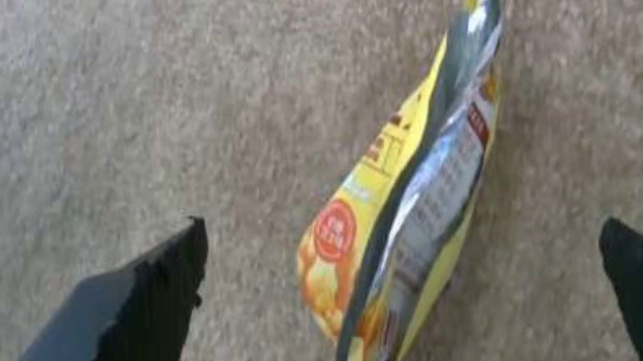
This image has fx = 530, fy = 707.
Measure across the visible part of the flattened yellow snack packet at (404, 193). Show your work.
Real span ~ 4.3 cm
Opposite edges: (351, 170), (470, 223)
Span in the image = sqrt((470 - 351)**2 + (223 - 170)**2) = 130 px
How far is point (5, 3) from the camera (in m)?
0.34
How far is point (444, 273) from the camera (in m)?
0.17
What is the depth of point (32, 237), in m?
0.28
